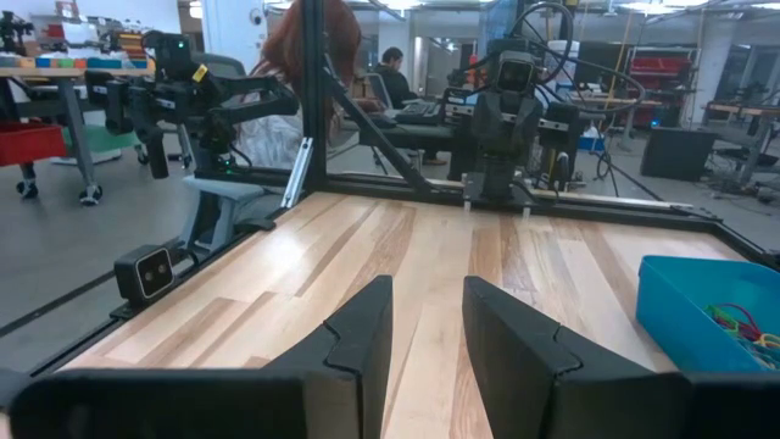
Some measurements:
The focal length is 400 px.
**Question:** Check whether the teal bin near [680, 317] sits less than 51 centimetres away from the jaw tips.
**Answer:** yep

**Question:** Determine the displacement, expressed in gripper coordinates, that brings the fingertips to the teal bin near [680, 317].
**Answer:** right by 24.8 centimetres / down by 14.6 centimetres / forward by 20.1 centimetres

